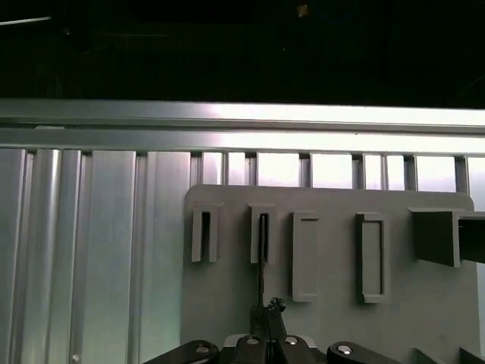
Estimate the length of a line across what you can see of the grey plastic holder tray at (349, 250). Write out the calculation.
Real span ≈ 20.8 cm
Opposite edges: (184, 270), (476, 279)
Span in the image = √((476 - 184)² + (279 - 270)²) = 292 px
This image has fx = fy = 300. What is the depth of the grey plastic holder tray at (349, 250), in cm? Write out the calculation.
Depth = focal length × real span / span in the image = 300 × 20.8 / 292 = 21.4 cm
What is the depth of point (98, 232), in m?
0.21
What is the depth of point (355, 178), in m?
0.22
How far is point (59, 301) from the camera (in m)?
0.21
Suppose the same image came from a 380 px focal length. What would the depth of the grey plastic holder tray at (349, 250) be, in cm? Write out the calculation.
Depth = focal length × real span / span in the image = 380 × 20.8 / 292 = 27.1 cm
